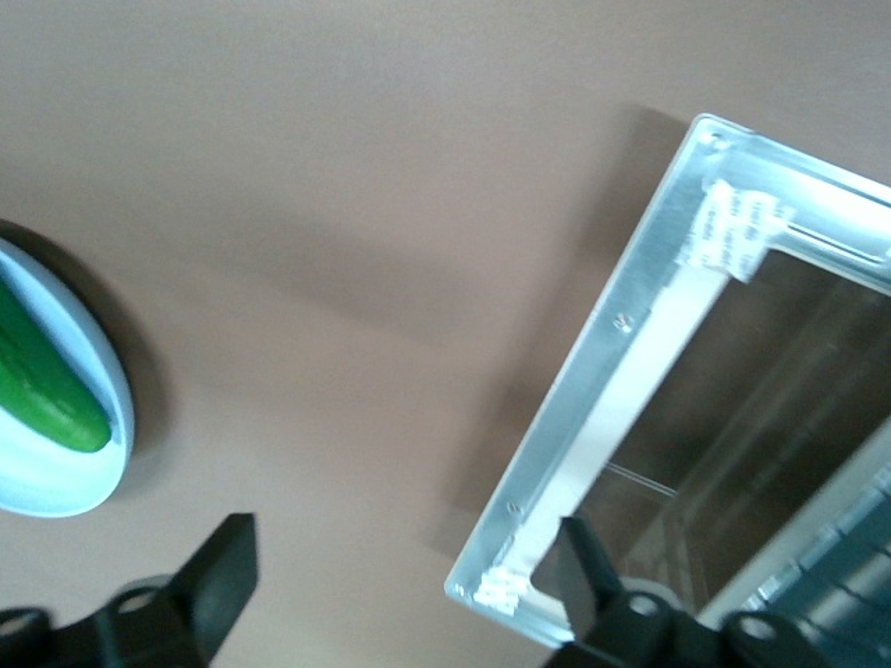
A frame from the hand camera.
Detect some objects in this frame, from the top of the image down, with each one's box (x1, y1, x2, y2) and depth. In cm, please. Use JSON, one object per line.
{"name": "white plate", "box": [0, 239, 135, 518], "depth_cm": 39.6}
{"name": "green cucumber", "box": [0, 278, 111, 452], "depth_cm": 32.8}

